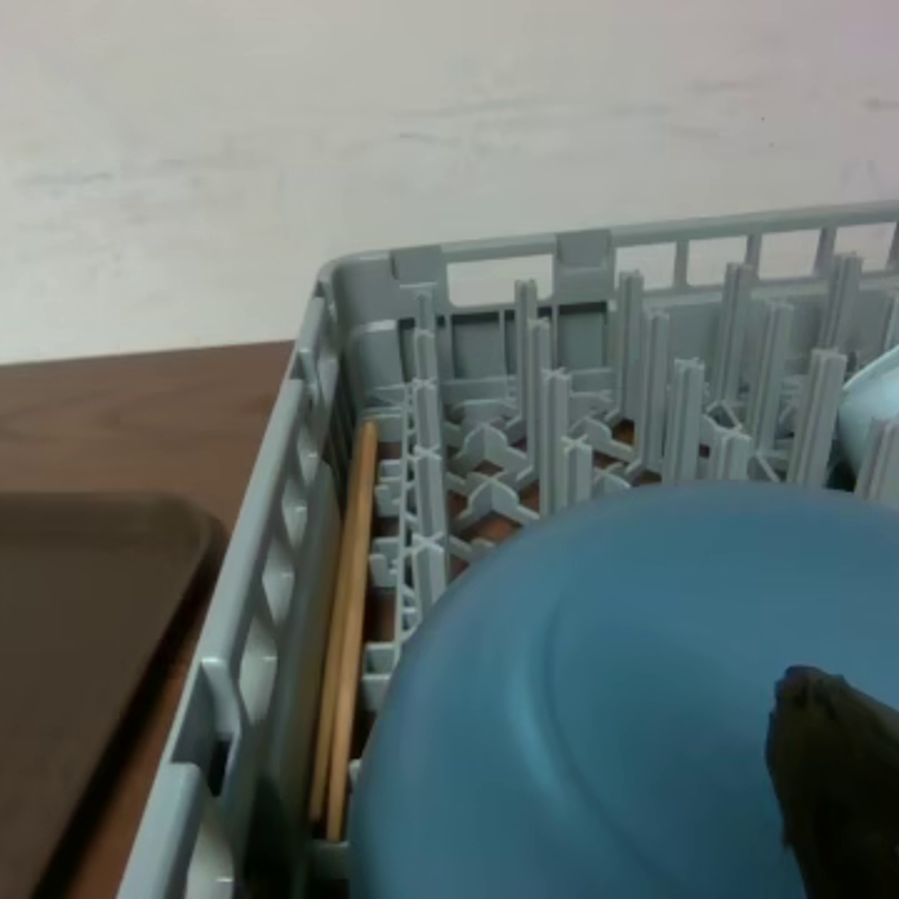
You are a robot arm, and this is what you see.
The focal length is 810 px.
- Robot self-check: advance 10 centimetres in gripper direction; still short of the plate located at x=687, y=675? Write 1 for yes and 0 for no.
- 0
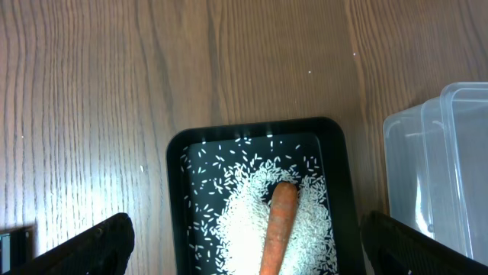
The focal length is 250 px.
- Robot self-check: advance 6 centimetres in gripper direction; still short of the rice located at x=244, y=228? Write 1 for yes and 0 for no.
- 1
